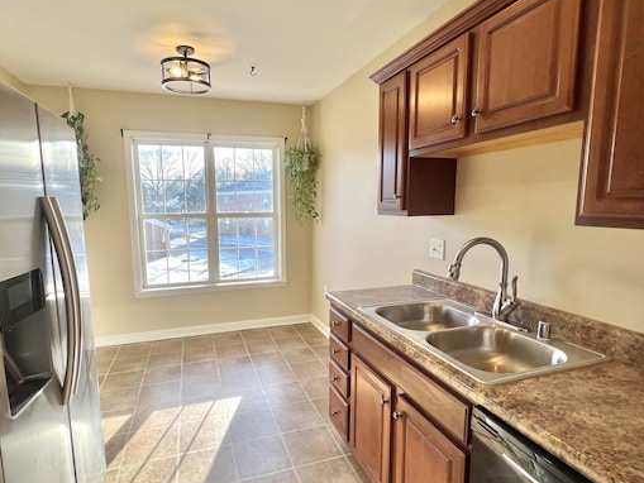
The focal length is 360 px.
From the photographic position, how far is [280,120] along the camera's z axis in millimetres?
4124

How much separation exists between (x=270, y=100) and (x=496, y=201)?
114 inches

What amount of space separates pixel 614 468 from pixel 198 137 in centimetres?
394

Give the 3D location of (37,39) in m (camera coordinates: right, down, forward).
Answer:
(-1.96, -1.39, 2.43)

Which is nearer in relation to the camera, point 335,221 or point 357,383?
point 357,383

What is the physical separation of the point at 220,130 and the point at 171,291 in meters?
1.82

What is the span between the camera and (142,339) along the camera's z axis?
12.5ft

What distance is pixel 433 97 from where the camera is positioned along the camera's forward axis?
176 cm

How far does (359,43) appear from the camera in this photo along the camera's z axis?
8.66 feet

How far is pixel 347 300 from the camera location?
205 cm

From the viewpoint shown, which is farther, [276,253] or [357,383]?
[276,253]

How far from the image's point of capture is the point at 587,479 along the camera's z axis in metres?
0.83

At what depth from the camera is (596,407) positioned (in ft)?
3.36

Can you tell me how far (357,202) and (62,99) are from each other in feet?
9.69

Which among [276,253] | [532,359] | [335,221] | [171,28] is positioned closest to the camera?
[532,359]

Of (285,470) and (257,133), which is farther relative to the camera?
(257,133)

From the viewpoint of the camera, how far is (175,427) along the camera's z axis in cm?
237

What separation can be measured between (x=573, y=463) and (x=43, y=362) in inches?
60.7

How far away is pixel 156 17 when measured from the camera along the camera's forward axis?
7.15ft

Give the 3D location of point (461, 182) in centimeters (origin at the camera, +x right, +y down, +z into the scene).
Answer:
(76, -32, 207)

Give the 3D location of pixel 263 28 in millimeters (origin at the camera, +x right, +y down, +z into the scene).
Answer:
(-382, -1373, 2365)

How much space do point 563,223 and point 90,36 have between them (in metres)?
2.97

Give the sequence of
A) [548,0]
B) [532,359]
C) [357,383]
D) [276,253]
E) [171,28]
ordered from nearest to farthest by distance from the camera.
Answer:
[548,0] → [532,359] → [357,383] → [171,28] → [276,253]
